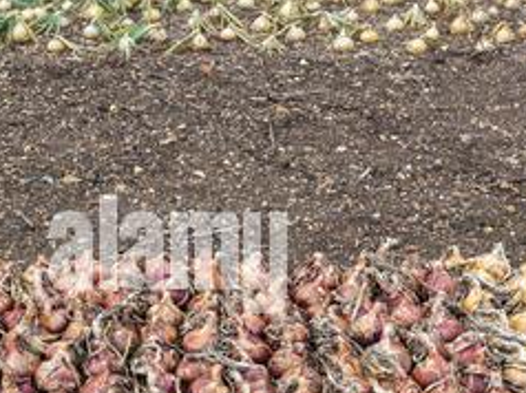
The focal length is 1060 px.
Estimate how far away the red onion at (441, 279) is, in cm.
322.0
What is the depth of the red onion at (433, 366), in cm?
278.3
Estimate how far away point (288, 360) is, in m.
2.831
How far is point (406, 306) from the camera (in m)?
3.046
